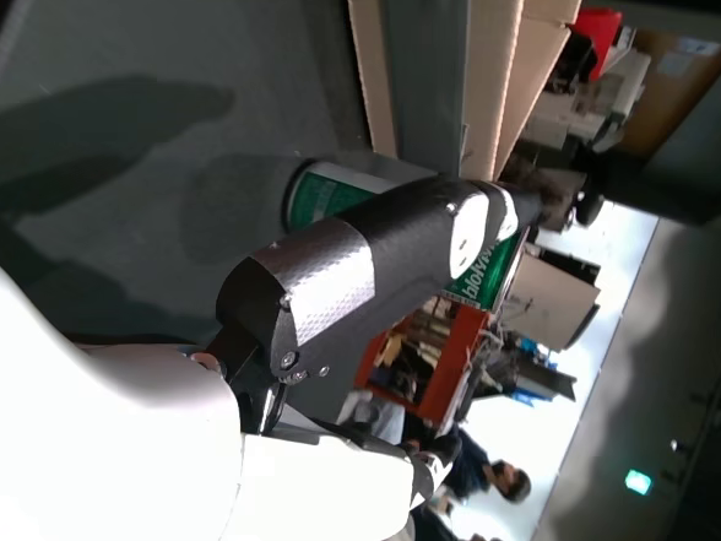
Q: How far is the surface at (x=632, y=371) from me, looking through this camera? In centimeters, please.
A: 463.2 cm
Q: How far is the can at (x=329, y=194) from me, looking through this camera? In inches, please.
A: 10.7 in
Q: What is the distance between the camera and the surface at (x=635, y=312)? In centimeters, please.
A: 467.8 cm
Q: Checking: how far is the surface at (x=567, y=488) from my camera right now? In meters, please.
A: 4.660 m
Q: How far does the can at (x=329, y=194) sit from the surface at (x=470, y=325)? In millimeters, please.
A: 1535 mm
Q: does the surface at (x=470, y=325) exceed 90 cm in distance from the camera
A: yes
